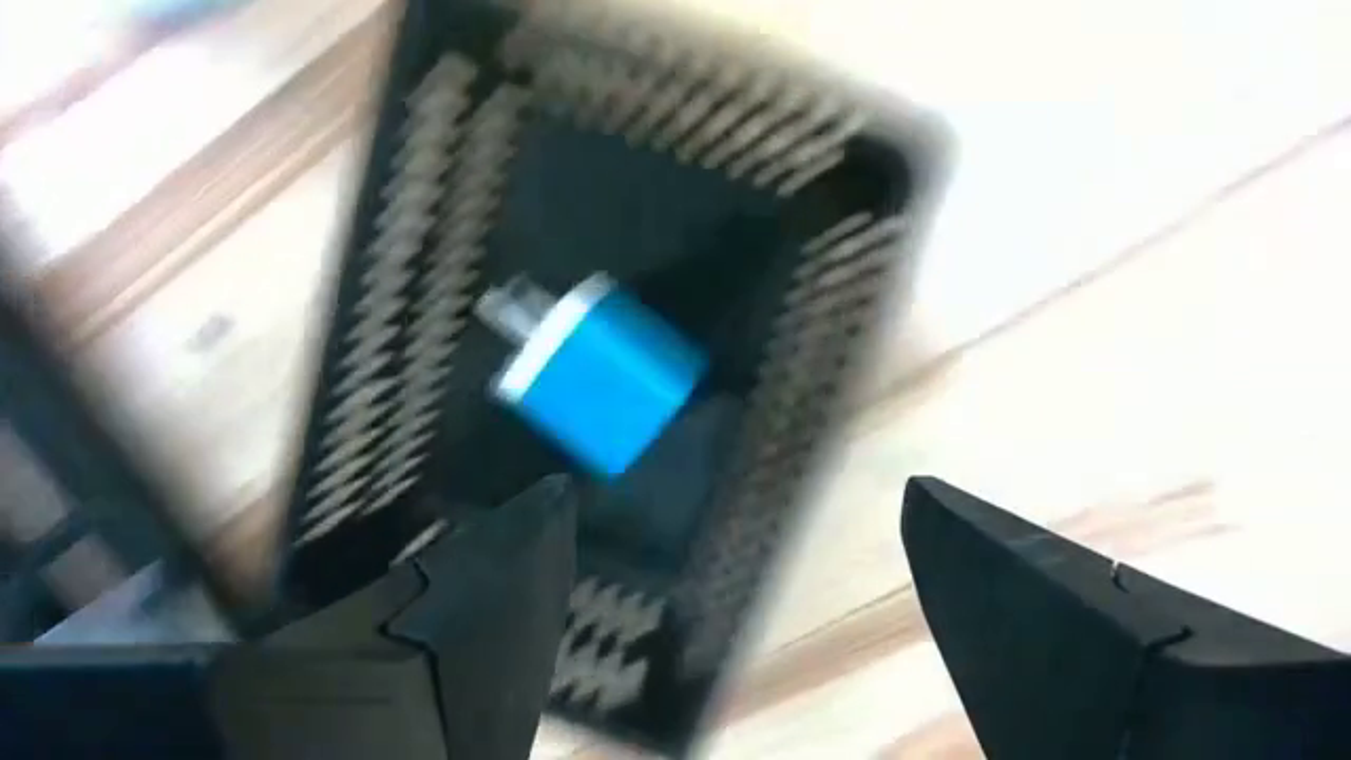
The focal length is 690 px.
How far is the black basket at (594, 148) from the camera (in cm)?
19.2
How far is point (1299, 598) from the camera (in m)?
0.198
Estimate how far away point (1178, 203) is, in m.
0.180
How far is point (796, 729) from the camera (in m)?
0.215
